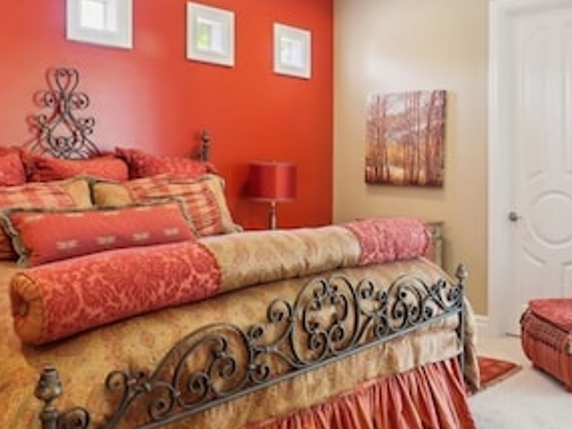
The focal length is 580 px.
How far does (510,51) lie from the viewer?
14.0ft

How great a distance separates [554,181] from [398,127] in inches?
55.4

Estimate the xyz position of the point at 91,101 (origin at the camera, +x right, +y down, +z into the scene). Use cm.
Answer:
(-119, -73, 395)

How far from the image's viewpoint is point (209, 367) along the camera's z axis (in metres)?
1.88

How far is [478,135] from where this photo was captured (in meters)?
4.40

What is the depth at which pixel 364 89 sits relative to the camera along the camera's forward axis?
5.17m

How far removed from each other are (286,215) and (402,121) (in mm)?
1293

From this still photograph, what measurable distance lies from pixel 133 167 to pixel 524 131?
9.30 ft

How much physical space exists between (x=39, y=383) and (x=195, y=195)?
2.26m

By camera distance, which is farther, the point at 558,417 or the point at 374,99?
the point at 374,99

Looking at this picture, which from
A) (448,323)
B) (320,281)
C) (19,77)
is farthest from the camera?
(19,77)

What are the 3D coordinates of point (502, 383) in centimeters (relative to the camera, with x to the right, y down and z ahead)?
(133, 103, 343)

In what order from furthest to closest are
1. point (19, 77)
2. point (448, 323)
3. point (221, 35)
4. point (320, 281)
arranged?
point (221, 35) > point (19, 77) > point (448, 323) > point (320, 281)

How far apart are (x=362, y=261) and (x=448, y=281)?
613mm

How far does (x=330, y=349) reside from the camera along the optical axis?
222 cm

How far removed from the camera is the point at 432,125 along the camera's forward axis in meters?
4.64

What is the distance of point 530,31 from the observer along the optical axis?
4.15 metres

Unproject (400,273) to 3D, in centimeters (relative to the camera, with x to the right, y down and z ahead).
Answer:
(52, 26, 258)

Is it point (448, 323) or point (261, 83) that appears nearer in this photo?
point (448, 323)

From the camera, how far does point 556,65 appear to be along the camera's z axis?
401 centimetres

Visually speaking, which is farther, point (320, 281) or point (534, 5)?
point (534, 5)

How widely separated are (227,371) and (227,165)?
2.93 metres

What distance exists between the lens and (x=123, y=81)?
409cm
